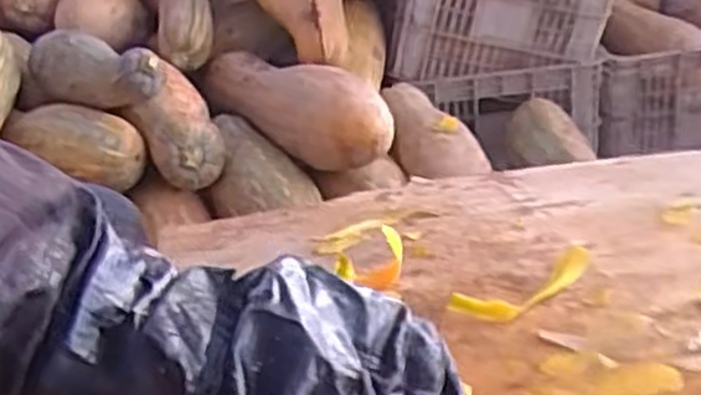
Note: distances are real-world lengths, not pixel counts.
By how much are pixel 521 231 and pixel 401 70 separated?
2.112ft

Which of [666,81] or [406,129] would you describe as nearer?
[406,129]

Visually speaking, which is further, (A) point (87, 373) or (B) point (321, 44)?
(B) point (321, 44)

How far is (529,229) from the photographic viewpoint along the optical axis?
3.017ft

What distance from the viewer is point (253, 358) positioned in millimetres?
268

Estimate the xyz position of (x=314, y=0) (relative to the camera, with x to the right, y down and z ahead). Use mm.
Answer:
(-53, -291, 1327)

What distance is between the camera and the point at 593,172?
1.090m

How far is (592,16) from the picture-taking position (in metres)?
1.401

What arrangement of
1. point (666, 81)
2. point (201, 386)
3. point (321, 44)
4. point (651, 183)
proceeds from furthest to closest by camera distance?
point (666, 81) → point (321, 44) → point (651, 183) → point (201, 386)

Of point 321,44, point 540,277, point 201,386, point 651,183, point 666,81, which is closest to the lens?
point 201,386

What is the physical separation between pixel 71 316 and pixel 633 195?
0.809 meters

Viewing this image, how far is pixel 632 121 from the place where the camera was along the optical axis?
1510 millimetres

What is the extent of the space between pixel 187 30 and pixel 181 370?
1144 mm

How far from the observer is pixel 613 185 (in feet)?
3.401

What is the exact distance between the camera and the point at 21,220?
0.292m

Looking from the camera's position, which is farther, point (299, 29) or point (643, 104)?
point (643, 104)

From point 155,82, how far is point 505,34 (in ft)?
1.887

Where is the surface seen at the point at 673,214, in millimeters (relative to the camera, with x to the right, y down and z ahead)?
(336, 17, 933)

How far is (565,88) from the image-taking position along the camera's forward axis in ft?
4.703

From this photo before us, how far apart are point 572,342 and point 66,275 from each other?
1.613 feet

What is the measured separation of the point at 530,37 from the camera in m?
1.425

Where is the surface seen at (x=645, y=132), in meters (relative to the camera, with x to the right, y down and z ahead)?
(0.500, -0.110, 1.519)

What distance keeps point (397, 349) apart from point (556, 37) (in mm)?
1203
